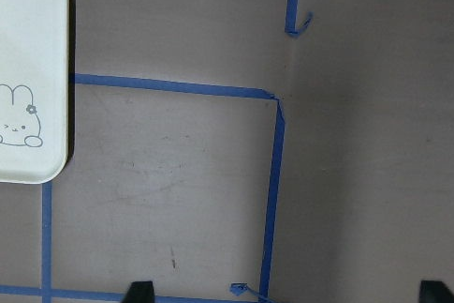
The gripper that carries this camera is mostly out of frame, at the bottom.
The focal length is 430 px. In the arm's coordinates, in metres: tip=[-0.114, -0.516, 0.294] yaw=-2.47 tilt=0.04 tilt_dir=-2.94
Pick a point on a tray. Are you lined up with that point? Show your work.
Tray: pixel (12, 0)
Going straight down, the gripper lands at: (260, 150)
Gap right in the picture: about -0.241 m
Gap up in the picture: about 0.156 m
Picture right, in the arm's axes = (cos(yaw), sin(yaw)) = (cos(-2.47), sin(-2.47)) = (-0.783, -0.622)
Picture up, in the arm's axes = (-sin(yaw), cos(yaw)) = (0.622, -0.783)
Move = gap right * picture right + gap up * picture up = -0.241 * (-0.783, -0.622) + 0.156 * (0.622, -0.783) = (0.286, 0.028) m
Target = tip + move = (-0.114, -0.516) + (0.286, 0.028) = (0.172, -0.488) m
Length of the move = sqrt(0.286^2 + 0.028^2) = 0.287 m
Lined up (within 0.02 m)? 0.287 >= 0.02, so no
